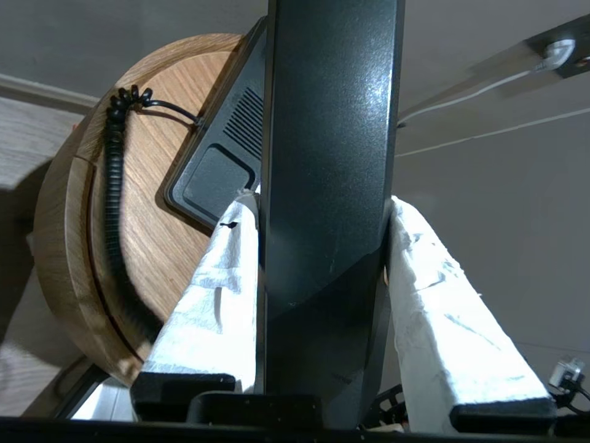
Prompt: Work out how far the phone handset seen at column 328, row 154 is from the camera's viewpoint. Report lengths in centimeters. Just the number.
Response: 9

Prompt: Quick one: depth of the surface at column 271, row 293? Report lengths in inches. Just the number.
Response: 4

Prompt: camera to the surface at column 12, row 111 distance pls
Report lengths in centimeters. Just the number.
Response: 76

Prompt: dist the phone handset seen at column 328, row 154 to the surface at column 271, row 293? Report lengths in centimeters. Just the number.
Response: 4

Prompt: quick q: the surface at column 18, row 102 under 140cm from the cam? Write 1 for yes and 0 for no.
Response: 1

